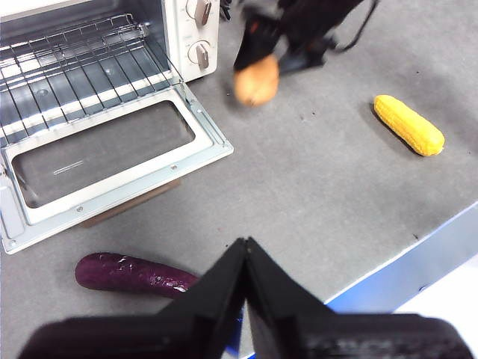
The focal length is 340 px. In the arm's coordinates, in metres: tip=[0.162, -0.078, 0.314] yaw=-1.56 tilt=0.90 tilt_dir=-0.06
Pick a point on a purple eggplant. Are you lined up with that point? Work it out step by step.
Purple eggplant: at (100, 271)
Going straight down, the gripper lands at: (221, 347)
Offset right in the picture ≈ -0.141 m
Offset up in the picture ≈ 0.074 m
Picture right, in the arm's axes = (cos(yaw), sin(yaw)) = (cos(-1.56), sin(-1.56)) = (0.011, -1.000)
Picture up, in the arm's axes = (-sin(yaw), cos(yaw)) = (1.000, 0.011)
Move = offset right × picture right + offset up × picture up = -0.141 × (0.011, -1.000) + 0.074 × (1.000, 0.011) = (0.072, 0.142) m
New position = tip + move = (0.162, -0.078) + (0.072, 0.142) = (0.234, 0.064) m
Length of the move = √(0.072² + 0.142²) = 0.159 m
Lined up (within 0.02 m)? 0.159 ≥ 0.02, so no
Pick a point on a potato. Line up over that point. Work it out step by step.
Potato: at (256, 82)
Going straight down, the gripper lands at: (221, 347)
Offset right in the picture ≈ 0.038 m
Offset up in the picture ≈ 0.351 m
Picture right, in the arm's axes = (cos(yaw), sin(yaw)) = (cos(-1.56), sin(-1.56)) = (0.011, -1.000)
Picture up, in the arm's axes = (-sin(yaw), cos(yaw)) = (1.000, 0.011)
Move = offset right × picture right + offset up × picture up = 0.038 × (0.011, -1.000) + 0.351 × (1.000, 0.011) = (0.351, -0.034) m
New position = tip + move = (0.162, -0.078) + (0.351, -0.034) = (0.513, -0.112) m
Length of the move = √(0.351² + (-0.034)²) = 0.353 m
Lined up already (within 0.02 m)? 0.353 ≥ 0.02, so no
